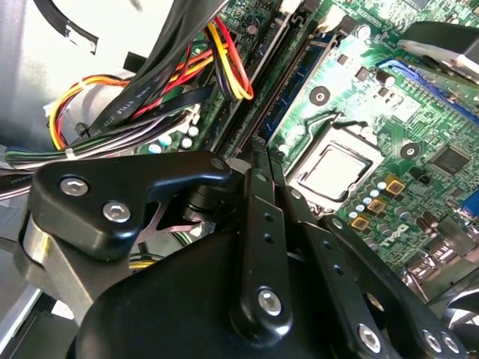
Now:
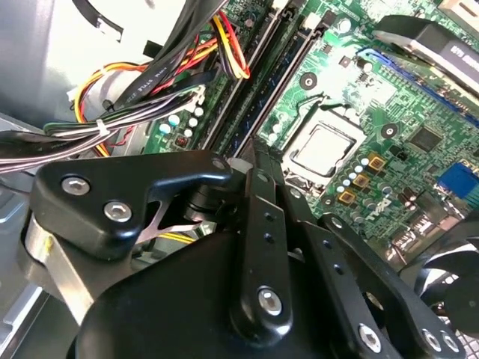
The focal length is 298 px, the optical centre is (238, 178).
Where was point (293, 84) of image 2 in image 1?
[301, 100]
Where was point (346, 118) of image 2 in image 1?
[362, 137]
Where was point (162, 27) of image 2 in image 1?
[148, 34]
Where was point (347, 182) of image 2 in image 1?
[361, 207]
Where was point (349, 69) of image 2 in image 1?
[367, 83]
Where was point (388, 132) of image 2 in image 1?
[408, 152]
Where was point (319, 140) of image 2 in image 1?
[330, 161]
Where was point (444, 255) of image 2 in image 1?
[474, 293]
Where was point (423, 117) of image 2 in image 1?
[449, 135]
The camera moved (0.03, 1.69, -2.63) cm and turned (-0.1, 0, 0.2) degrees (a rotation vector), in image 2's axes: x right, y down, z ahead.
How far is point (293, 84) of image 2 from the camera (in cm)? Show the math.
Match in image 1: (301, 100)
Lens distortion: small
With the camera's turn undone = (301, 100) rotated by (0.1, 0, -0.2) degrees = (301, 99)
Parallax in y = 99 − 84 = 15 px
Pixels from centre = 99 − 178 = -79 px
Depth = (focal length × move down − pixels from centre × move ahead) / parallax = (298 × 1.69 − (-79) × (-2.63)) / 15 = (503.62 − 207.77) / 15 = 295.85 / 15 = 19.7 cm
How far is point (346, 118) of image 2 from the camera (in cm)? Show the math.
Match in image 1: (362, 137)
Lens distortion: small
With the camera's turn undone = (362, 137) rotated by (0.1, 0, -0.2) degrees = (362, 136)
Parallax in y = 136 − 118 = 18 px
Pixels from centre = 136 − 178 = -42 px
Depth = (focal length × move down − pixels from centre × move ahead) / parallax = (298 × 1.69 − (-42) × (-2.63)) / 18 = (503.62 − 110.46) / 18 = 393.16 / 18 = 21.8 cm
